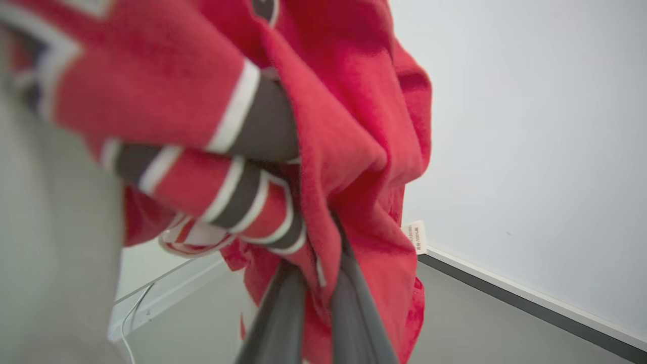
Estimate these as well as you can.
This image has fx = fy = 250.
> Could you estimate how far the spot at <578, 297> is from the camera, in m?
0.499 m
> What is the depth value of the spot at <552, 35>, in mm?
367 mm
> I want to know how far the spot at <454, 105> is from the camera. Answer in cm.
52.7 cm
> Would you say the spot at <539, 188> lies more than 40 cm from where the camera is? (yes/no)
yes
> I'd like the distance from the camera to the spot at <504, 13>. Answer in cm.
39.9 cm
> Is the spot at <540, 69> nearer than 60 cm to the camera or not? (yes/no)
yes
